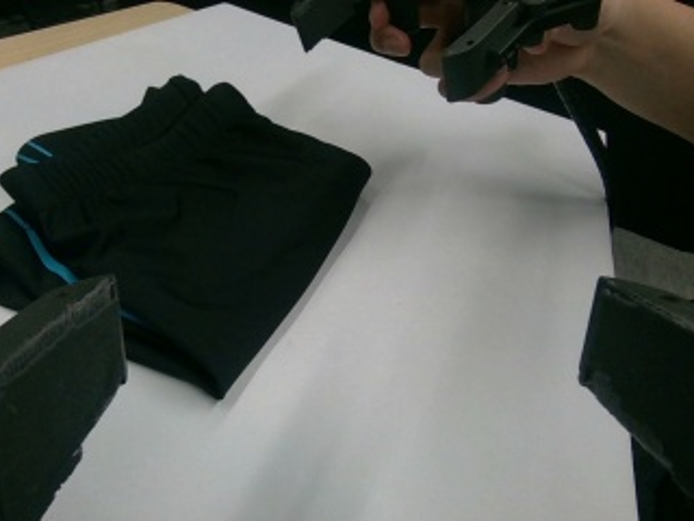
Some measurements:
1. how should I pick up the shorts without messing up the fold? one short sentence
Pinch all the layers together at an edge and lift slowly.
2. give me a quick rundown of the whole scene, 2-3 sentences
A pair of black shorts with blue trim lies on a white tabletop, toward the left. Two dark gripper jaws stick in from the lower left and right edges. At the top right, someone's hand is holding a black gripper-like device over the table.
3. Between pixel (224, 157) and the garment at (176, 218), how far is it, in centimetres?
6.2
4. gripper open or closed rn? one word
Open
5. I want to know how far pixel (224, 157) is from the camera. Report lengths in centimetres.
30.3
